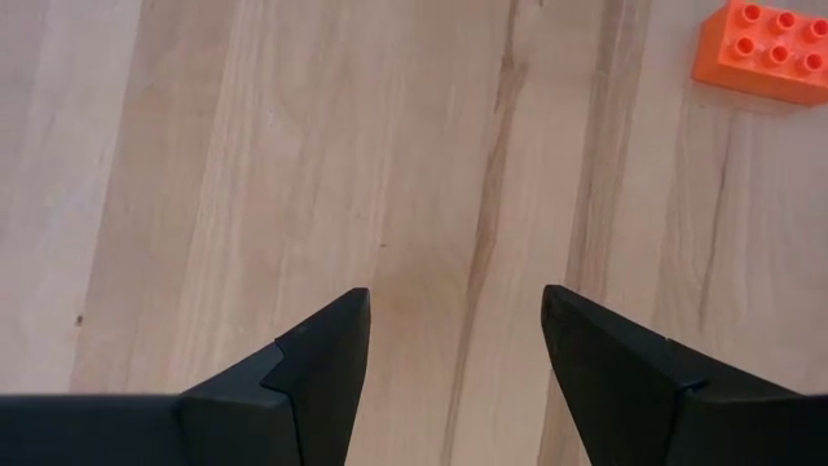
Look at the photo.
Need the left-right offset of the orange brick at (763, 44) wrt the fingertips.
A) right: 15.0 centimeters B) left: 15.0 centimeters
A
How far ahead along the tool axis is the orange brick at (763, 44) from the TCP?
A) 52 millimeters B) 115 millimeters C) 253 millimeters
B
